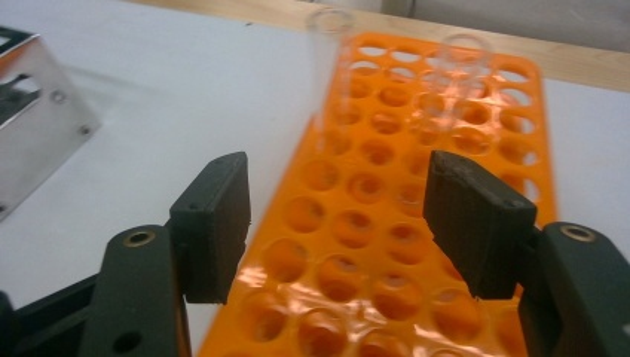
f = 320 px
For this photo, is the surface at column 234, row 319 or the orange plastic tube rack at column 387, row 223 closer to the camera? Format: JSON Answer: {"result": "surface at column 234, row 319"}
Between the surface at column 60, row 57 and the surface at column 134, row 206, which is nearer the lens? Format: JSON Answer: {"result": "surface at column 134, row 206"}
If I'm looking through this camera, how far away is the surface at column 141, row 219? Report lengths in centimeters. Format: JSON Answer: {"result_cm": 19.8}
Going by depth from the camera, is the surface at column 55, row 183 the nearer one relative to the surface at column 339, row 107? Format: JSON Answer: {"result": false}
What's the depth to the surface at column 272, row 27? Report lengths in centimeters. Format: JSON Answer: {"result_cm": 32.5}
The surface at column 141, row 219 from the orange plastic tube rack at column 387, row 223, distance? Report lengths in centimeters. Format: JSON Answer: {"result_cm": 15.0}
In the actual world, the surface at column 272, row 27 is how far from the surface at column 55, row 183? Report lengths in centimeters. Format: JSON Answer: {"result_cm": 23.1}
